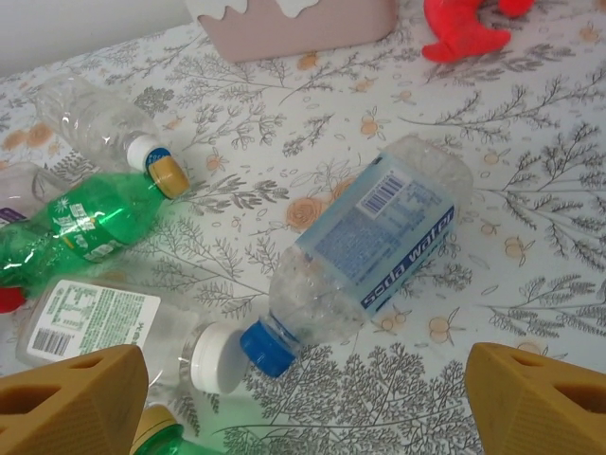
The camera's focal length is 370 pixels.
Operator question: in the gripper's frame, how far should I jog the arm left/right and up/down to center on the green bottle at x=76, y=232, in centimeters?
It's 16.5 centimeters left and 5.0 centimeters down in the gripper's frame.
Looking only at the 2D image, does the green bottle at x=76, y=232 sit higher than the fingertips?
Yes.
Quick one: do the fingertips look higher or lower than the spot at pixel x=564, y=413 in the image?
In the image, the fingertips appear higher than the spot at pixel x=564, y=413.
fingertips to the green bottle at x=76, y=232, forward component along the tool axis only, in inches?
6.7 inches in the pointing direction.
